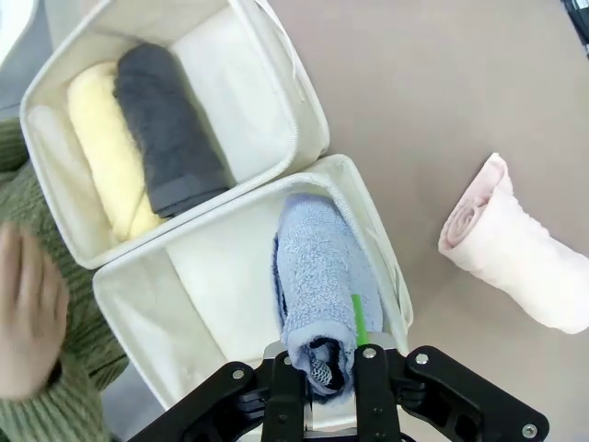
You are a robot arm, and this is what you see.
In this image, the depth of the yellow roll @ (105, 152) is roughly 33 cm.
The yellow roll @ (105, 152) and the point at (210, 359) are 30 cm apart.
The distance between the lens and the point at (48, 223) is 36 cm.
The direct distance between the dark grey roll @ (169, 129) and the lavender-blue cone towel @ (323, 274) works out to 24 cm.
The lavender-blue cone towel @ (323, 274) is at a depth of 14 cm.
